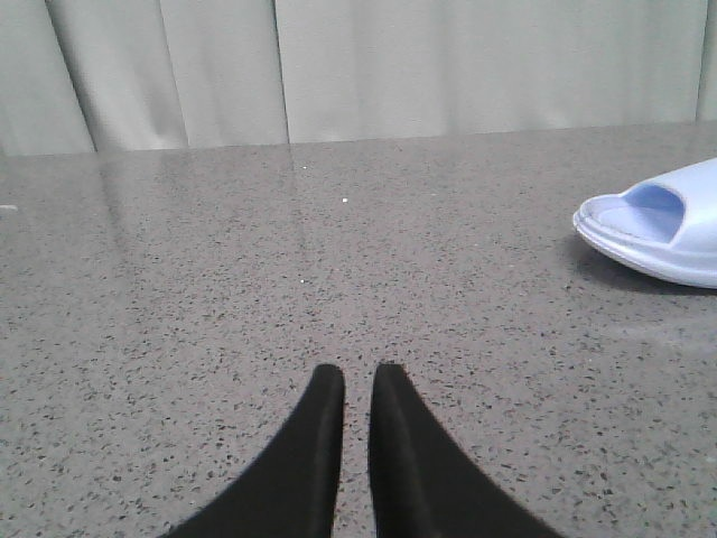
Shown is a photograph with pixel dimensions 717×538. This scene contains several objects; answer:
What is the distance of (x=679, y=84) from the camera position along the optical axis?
0.57 metres

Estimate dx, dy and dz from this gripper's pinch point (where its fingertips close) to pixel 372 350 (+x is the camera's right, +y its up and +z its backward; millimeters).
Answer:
(7, -17, -148)

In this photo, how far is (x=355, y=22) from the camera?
56.4 centimetres

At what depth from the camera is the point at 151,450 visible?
0.22m

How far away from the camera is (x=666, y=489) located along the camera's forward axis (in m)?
0.18

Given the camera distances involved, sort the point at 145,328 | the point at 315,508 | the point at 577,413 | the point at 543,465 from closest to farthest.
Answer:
the point at 315,508
the point at 543,465
the point at 577,413
the point at 145,328

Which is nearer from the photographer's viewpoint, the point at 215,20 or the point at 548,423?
the point at 548,423

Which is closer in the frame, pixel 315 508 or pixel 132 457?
pixel 315 508

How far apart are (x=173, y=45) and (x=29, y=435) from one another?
0.46 meters

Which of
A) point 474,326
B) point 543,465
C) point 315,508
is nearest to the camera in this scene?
point 315,508

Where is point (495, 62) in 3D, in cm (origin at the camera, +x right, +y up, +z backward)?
(14.2, 19.2, -57.9)

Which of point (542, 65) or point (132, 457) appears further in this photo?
point (542, 65)

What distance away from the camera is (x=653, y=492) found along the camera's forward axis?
18.3 centimetres

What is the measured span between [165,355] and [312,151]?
35.6 cm

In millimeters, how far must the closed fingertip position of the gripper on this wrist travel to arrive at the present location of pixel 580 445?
125

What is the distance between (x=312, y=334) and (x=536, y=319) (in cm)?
11.3

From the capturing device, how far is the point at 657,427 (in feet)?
0.68

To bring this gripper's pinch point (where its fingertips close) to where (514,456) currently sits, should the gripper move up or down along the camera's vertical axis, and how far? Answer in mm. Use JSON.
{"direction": "down", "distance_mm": 43}

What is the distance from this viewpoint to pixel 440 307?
0.29 meters

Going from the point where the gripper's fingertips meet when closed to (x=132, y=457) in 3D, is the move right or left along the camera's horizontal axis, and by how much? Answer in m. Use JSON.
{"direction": "left", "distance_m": 0.086}

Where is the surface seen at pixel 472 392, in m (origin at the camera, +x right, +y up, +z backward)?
(0.047, -0.061, -0.232)

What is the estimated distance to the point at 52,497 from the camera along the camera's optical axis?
0.654ft

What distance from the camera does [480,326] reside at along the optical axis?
27.5 cm

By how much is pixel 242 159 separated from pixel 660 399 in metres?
0.46

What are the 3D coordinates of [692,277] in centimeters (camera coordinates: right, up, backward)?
(16.8, -1.5, -28.0)

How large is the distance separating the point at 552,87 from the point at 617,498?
1.595ft

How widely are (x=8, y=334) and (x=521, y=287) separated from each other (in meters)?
0.28
